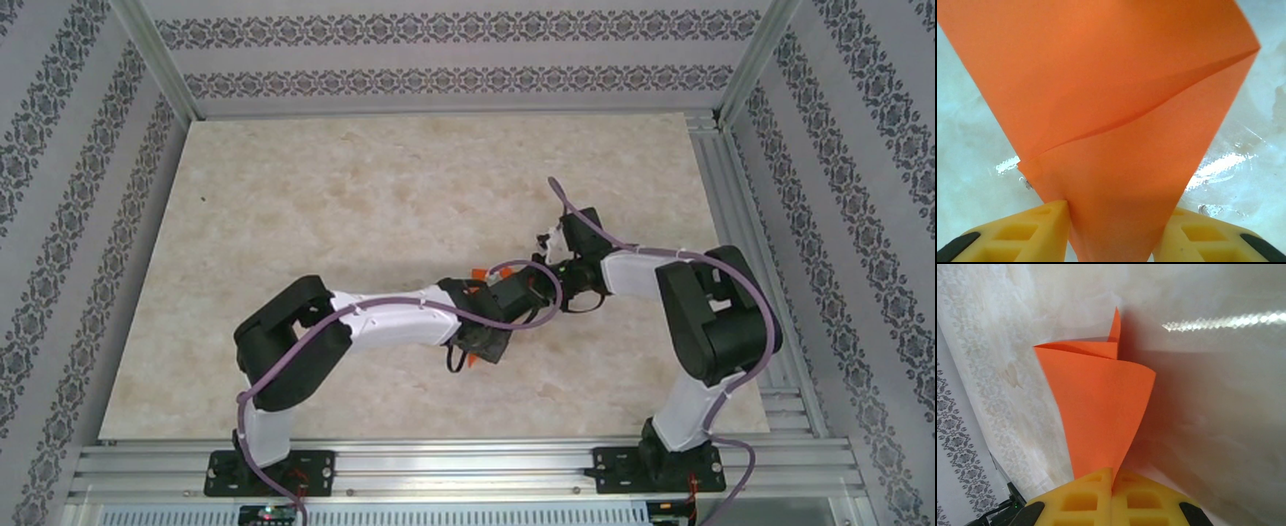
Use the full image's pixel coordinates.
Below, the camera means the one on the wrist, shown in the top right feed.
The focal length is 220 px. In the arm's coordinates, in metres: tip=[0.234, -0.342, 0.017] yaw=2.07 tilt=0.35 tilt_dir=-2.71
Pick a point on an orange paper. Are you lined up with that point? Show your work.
Orange paper: pixel (1116, 109)
Going straight down, the gripper lands at: (1109, 210)
Error right in the picture ~ 0.002 m
Error up in the picture ~ 0.044 m
Picture right, in the arm's axes = (cos(yaw), sin(yaw)) = (cos(2.07), sin(2.07)) = (-0.479, 0.878)
Picture up, in the arm's axes = (-sin(yaw), cos(yaw)) = (-0.878, -0.479)
Move = error right * picture right + error up * picture up = 0.002 * (-0.479, 0.878) + 0.044 * (-0.878, -0.479) = (-0.040, -0.019) m
Goal = tip + move = (0.234, -0.342) + (-0.040, -0.019) = (0.194, -0.361) m
Length of the move = sqrt((-0.040)**2 + (-0.019)**2) = 0.044 m
Lined up (within 0.02 m)? 0.044 >= 0.02, so no
